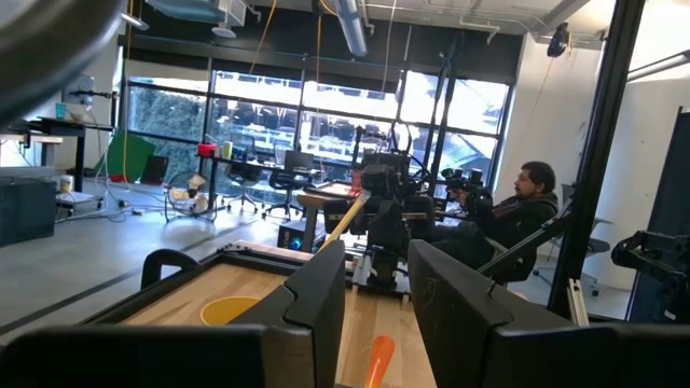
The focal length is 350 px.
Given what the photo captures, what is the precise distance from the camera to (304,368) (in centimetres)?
5.3

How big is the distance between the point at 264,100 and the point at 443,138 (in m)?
2.337

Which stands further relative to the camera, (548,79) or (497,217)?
(548,79)

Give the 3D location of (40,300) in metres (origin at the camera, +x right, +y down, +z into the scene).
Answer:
(-1.833, 0.614, 2.064)

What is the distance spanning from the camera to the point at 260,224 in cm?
449.0

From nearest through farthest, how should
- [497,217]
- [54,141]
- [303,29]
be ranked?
[497,217] < [54,141] < [303,29]

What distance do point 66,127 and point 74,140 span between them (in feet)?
1.001

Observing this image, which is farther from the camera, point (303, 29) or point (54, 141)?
point (303, 29)

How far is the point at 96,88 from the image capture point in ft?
13.613

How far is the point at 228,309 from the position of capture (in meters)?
0.388

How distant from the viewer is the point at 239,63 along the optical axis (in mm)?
4542

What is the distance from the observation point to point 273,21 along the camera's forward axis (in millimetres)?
4420

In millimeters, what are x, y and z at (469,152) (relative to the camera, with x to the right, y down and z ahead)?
(1481, -545, 4226)

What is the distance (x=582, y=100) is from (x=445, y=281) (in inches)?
182.87

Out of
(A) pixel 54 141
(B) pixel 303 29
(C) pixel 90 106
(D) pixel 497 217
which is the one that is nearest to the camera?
(D) pixel 497 217

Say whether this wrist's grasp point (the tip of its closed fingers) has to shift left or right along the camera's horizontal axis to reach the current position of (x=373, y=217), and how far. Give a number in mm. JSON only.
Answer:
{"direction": "right", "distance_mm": 33}

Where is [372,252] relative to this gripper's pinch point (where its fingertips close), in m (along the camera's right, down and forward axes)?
(0.044, 0.099, 0.639)

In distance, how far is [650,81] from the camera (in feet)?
10.501

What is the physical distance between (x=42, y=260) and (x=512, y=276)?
10.970 ft

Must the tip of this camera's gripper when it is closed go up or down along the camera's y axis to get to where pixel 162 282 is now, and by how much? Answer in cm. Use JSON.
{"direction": "down", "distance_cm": 13.1}

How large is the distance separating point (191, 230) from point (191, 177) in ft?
3.080

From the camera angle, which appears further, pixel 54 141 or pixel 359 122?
pixel 359 122

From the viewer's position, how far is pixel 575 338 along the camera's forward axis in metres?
0.040

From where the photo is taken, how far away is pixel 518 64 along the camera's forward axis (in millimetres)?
4007

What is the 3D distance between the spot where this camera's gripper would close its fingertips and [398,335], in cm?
51.9

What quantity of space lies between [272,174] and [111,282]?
2387 mm

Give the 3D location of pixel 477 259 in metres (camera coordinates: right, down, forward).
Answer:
(0.816, 0.388, 2.190)
